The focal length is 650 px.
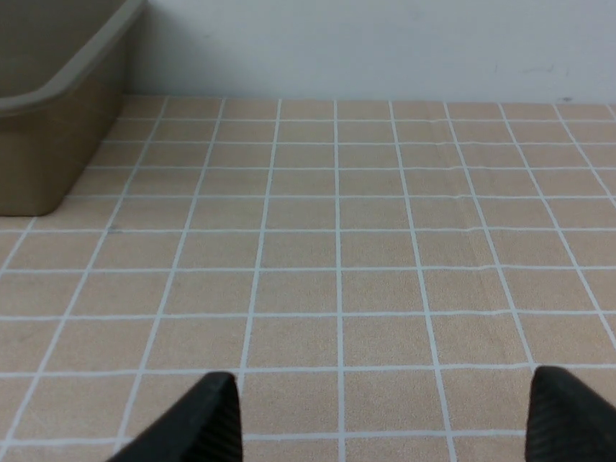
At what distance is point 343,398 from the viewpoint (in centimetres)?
30.8

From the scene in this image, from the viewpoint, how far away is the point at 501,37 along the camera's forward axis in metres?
0.547

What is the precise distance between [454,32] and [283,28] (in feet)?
0.471

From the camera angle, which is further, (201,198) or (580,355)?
(201,198)

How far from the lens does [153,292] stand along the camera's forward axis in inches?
14.71

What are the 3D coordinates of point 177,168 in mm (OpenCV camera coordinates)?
(-94, -46, 486)

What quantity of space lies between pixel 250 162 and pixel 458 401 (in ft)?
0.848

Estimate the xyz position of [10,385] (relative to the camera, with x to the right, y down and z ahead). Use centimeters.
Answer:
(-13.9, 7.3, 32.0)

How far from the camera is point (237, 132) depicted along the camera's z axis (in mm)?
535

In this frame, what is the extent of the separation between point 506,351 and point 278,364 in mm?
118

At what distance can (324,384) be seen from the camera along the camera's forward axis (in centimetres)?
31.5

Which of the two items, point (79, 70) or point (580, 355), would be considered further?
point (79, 70)

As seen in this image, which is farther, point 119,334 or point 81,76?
point 81,76

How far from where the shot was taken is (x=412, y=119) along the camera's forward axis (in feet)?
1.810

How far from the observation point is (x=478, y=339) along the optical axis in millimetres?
337

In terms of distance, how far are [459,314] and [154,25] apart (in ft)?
1.208

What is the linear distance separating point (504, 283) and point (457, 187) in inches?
4.25

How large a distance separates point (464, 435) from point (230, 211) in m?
0.220

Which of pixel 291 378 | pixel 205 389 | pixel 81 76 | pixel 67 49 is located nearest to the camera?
pixel 205 389

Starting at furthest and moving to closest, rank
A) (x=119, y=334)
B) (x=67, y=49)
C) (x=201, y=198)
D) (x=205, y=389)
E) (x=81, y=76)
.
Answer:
(x=67, y=49) → (x=201, y=198) → (x=81, y=76) → (x=119, y=334) → (x=205, y=389)

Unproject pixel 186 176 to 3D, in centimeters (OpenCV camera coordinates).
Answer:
(-8.6, -3.9, 47.6)

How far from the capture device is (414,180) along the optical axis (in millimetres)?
470

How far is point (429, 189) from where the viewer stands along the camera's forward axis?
460 millimetres
